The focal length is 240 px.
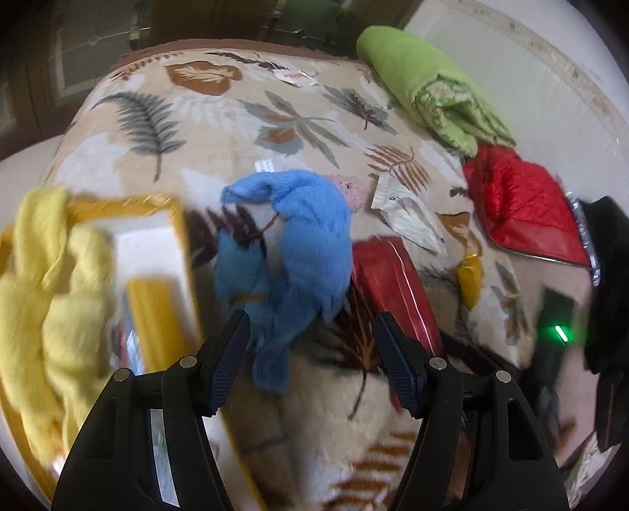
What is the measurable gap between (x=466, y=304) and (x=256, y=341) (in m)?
0.263

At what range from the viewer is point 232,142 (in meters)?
0.227

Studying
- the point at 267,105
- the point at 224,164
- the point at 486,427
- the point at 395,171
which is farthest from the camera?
the point at 395,171

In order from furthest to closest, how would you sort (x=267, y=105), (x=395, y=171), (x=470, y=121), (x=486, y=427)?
(x=470, y=121) > (x=395, y=171) > (x=267, y=105) > (x=486, y=427)

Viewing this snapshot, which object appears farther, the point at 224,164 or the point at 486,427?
the point at 224,164

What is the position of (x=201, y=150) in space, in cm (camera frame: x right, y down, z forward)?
(-11.1, -10.8, 20.9)

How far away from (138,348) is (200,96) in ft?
0.981

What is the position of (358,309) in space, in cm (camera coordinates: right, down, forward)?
(4.2, 4.6, 21.2)

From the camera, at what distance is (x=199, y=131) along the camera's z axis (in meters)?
0.218

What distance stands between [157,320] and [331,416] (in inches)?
5.64

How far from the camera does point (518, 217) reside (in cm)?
31.1

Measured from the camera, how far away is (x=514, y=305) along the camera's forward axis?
314 millimetres

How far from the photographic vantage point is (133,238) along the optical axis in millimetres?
149

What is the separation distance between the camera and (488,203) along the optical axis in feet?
1.154

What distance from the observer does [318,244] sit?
6.74 inches

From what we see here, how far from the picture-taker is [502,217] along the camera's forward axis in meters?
0.334

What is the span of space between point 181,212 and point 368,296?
0.528 ft

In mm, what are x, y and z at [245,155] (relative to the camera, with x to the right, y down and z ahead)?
(-68, -105, 227)

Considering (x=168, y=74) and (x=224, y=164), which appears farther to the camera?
(x=168, y=74)

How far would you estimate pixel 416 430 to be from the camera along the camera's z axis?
0.163 m

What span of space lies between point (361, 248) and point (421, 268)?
0.107 metres

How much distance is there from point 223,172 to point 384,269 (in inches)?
6.78

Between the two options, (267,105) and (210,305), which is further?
(267,105)
